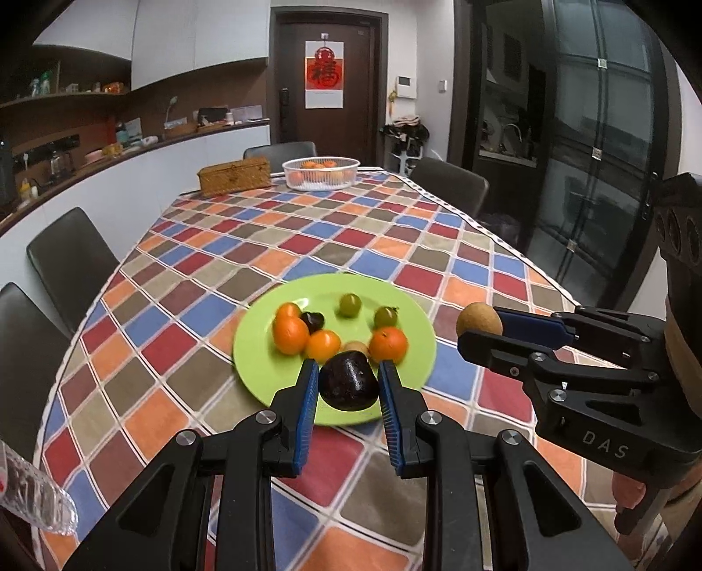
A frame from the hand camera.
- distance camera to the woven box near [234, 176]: 78 centimeters.
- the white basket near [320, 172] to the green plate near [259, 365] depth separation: 51 centimeters.
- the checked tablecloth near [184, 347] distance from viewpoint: 28 centimeters.
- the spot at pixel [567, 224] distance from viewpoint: 100 centimeters.
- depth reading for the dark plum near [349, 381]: 11 centimeters.
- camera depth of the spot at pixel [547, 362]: 9 centimeters.
